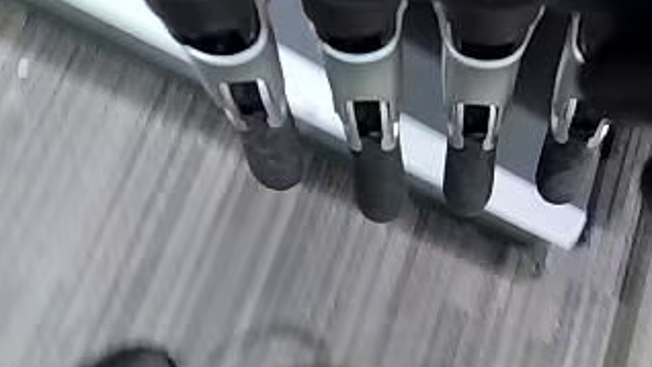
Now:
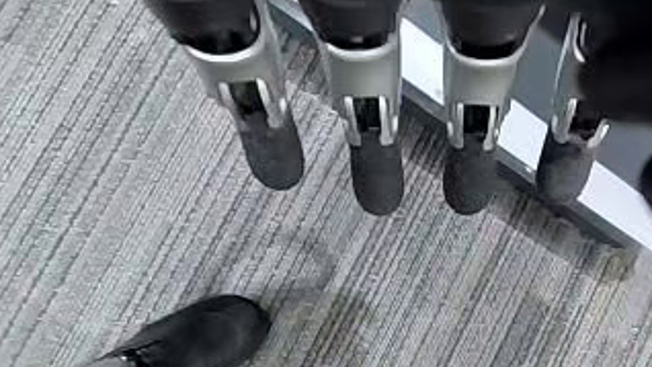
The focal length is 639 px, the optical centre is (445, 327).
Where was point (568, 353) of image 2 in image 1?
[496, 358]
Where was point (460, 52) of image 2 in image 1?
on the gripper
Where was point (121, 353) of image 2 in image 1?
out of view
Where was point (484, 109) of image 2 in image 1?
on the gripper
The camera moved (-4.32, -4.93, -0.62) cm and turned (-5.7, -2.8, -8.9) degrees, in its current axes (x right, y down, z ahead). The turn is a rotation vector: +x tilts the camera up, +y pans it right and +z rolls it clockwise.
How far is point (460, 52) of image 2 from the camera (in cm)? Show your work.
In image 1: it moves with the camera, so can't triangulate
Estimated depth: about 14.3 cm
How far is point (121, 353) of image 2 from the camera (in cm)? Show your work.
In image 1: out of view, so can't triangulate
Estimated depth: about 49.6 cm
